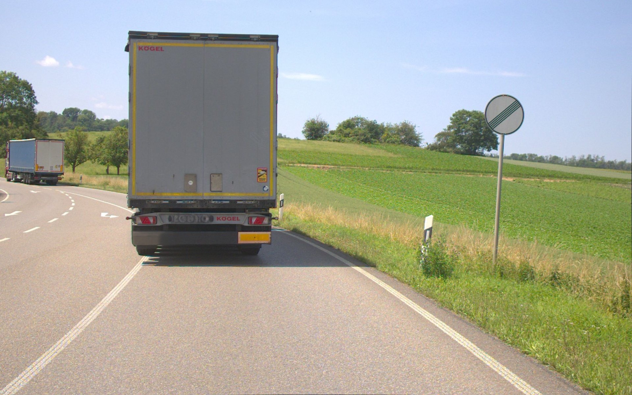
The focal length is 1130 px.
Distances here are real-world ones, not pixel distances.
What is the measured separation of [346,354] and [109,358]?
206 cm

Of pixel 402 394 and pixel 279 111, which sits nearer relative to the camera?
pixel 402 394

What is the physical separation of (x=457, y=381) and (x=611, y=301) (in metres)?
6.51

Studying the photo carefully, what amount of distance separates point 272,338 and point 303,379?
215cm

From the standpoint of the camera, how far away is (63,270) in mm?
18489

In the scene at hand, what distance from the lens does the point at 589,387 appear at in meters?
8.30

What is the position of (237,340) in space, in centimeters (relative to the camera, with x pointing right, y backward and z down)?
(-73, -1066, 138)

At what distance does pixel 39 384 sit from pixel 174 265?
429 inches

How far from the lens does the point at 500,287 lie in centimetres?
1476

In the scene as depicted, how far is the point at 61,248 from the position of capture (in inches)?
947

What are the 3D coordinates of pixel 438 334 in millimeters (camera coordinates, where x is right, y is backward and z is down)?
(1246, -11266, 1398)

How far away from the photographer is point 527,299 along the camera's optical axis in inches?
531

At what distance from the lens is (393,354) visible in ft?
32.3

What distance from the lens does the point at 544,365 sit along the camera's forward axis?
31.2ft

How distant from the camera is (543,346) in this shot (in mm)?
9945

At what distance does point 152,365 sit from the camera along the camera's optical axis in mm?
9266

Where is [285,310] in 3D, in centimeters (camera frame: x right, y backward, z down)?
(-33, -1312, 135)

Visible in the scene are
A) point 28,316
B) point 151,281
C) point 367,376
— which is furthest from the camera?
point 151,281

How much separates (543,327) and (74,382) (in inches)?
193

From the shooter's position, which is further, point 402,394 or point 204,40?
point 204,40

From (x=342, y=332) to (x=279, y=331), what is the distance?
64 cm

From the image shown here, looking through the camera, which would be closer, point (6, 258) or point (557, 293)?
point (557, 293)

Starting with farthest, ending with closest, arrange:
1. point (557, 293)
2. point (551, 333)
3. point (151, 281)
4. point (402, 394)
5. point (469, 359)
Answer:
point (151, 281), point (557, 293), point (551, 333), point (469, 359), point (402, 394)
